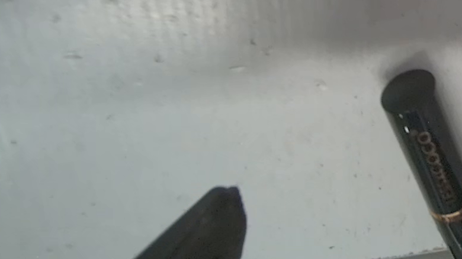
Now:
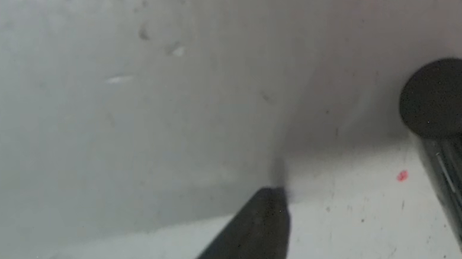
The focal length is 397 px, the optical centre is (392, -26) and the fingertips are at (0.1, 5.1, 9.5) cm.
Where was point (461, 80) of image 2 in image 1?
[416, 84]
